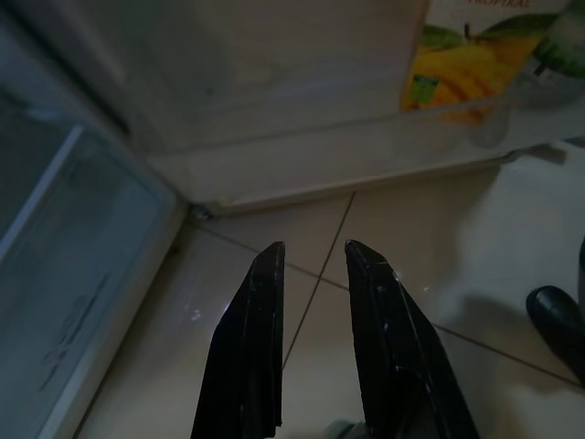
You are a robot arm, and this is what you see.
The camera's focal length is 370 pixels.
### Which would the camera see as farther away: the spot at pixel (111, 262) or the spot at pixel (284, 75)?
The spot at pixel (111, 262), it's more distant.

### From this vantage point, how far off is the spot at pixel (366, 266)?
About 8.7 centimeters from the camera.

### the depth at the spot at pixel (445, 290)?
About 62.2 centimeters from the camera.

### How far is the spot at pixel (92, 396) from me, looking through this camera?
Depth: 60.7 centimeters.

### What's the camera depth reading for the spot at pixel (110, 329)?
I'd estimate 57.4 centimeters.

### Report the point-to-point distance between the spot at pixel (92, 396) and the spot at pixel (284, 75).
Somewhere around 59.6 centimeters.

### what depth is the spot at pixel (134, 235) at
57.7 centimeters or so.

